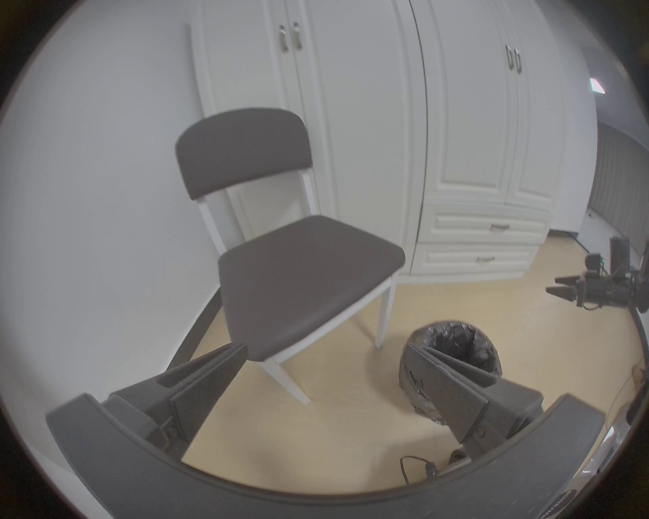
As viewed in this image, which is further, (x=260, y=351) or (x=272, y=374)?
(x=272, y=374)

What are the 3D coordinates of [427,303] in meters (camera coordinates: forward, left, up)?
(0.736, -0.482, -0.204)

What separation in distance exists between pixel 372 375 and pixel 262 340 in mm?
490

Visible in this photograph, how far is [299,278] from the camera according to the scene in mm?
338

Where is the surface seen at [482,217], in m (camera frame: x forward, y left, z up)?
(0.559, -0.653, 0.177)

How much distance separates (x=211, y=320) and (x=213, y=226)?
60.7 cm

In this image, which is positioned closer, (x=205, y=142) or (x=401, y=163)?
(x=205, y=142)

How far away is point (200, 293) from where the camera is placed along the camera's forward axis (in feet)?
2.483

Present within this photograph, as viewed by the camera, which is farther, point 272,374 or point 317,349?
point 317,349

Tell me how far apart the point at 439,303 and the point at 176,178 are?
1.338 m

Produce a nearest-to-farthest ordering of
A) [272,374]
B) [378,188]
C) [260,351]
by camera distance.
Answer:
[260,351] < [272,374] < [378,188]

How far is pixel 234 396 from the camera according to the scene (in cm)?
50.2

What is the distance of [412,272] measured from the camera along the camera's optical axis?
0.799m

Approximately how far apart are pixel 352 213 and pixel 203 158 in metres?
0.528

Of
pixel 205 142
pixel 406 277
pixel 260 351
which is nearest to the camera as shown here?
pixel 260 351

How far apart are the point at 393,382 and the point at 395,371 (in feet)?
0.151

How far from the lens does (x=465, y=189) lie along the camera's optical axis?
523 millimetres

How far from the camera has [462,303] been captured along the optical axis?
0.689 m

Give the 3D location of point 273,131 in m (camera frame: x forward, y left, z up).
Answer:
(0.421, 0.144, 0.366)

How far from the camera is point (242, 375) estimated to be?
577mm

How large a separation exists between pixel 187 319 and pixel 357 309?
2.563 feet

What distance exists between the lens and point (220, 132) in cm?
34.8

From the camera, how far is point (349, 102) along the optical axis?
0.433 meters
